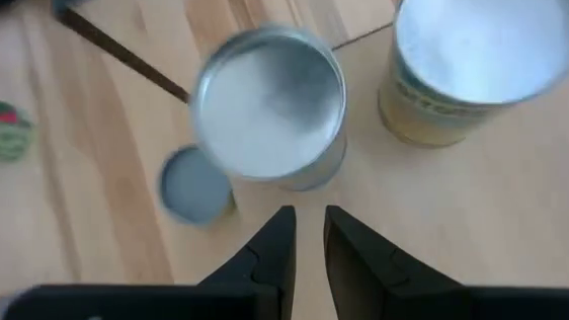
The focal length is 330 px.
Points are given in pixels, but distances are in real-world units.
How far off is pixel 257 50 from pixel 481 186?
165mm

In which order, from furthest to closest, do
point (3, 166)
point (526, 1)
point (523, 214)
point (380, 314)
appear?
point (3, 166)
point (523, 214)
point (526, 1)
point (380, 314)

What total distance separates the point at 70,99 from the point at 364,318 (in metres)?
0.373

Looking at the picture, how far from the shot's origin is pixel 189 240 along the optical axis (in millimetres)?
290

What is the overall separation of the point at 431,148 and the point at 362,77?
2.66 inches

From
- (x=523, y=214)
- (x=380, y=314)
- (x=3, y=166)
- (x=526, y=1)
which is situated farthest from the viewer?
(x=3, y=166)

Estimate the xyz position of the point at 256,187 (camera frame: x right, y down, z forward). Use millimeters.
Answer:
(-20, 20, 238)

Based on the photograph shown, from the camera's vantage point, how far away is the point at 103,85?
33.2 centimetres

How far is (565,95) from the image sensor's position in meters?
0.246

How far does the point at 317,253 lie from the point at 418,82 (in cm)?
13.4

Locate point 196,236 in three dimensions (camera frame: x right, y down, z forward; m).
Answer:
(-0.078, 0.068, 0.290)

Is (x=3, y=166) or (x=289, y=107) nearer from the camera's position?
(x=289, y=107)

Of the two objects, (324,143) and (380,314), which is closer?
(380,314)

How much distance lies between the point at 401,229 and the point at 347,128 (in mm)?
77

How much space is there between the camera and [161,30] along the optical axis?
1.072 feet

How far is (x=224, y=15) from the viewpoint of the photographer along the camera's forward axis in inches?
12.39

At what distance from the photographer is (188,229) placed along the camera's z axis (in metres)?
0.292

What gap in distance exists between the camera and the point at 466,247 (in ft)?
0.677

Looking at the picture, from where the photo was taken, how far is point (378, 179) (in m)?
0.222

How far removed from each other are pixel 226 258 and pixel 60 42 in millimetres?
296

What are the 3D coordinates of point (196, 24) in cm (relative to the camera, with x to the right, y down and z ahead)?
(-8.5, -13.1, 31.9)

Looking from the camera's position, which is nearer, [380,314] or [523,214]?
[380,314]

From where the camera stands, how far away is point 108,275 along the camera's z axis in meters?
0.302
